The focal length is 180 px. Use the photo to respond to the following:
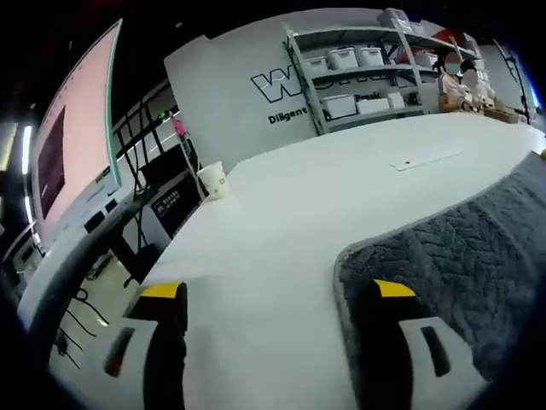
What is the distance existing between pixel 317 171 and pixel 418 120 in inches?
25.88

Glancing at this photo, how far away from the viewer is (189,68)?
1.828 meters

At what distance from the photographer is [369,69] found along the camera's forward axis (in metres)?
1.383

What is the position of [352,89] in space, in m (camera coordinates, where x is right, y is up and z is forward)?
(1.097, 1.655, 2.039)

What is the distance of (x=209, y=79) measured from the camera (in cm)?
195.6

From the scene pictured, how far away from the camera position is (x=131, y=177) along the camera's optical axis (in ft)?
10.422

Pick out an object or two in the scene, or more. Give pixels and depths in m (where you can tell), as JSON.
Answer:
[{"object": "dark grey towel", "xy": [452, 256]}, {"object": "white table", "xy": [281, 213], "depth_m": 0.265}]

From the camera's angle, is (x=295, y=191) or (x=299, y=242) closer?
(x=299, y=242)

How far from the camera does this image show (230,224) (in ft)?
0.963

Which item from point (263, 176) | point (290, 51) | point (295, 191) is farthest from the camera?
point (290, 51)

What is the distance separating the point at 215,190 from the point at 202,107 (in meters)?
2.312

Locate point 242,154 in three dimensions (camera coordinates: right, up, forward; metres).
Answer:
(-0.479, 0.713, 2.463)

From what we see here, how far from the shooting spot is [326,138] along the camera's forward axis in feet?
2.281

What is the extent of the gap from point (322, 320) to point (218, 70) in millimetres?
2799

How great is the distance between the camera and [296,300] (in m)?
0.131

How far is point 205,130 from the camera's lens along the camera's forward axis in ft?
7.360

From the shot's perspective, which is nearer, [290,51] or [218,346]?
[218,346]

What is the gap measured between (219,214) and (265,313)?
0.837 feet
